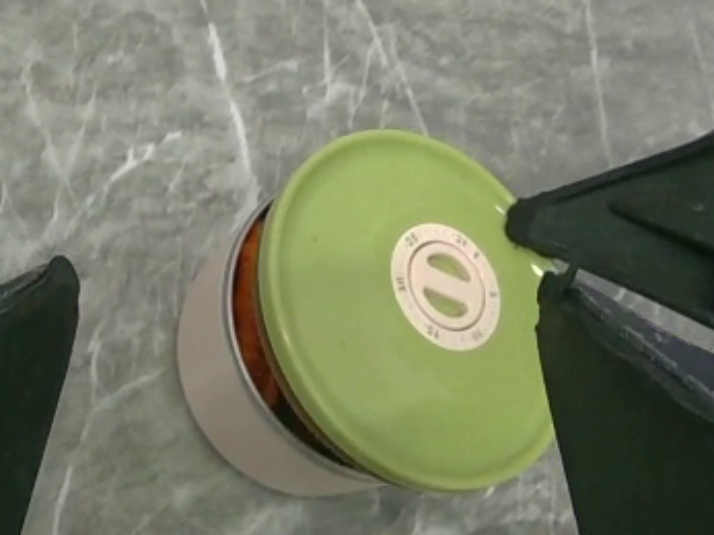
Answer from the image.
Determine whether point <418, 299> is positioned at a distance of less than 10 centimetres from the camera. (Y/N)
N
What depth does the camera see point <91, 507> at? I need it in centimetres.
28.7
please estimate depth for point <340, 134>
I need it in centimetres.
39.9
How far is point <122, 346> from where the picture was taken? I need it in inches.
12.2
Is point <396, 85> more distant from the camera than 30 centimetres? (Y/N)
Y
